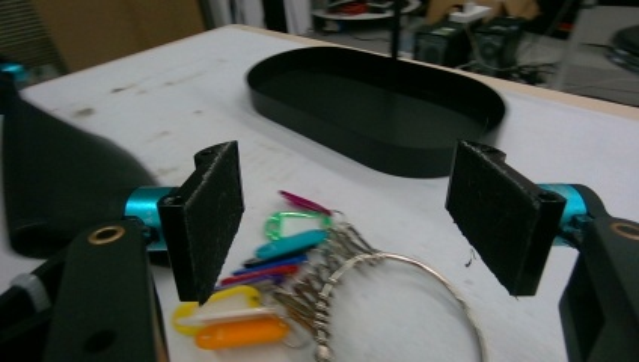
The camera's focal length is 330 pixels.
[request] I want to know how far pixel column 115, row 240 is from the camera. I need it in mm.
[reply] That's 67 mm.
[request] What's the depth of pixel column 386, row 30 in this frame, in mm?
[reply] Looks like 2675 mm.
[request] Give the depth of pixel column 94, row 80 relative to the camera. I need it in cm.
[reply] I'd estimate 50.4 cm.
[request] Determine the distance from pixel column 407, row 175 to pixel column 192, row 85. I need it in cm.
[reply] It's about 34.1 cm.
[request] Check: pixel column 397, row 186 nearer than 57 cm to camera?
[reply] Yep
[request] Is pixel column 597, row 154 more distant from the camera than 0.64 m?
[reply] Nope
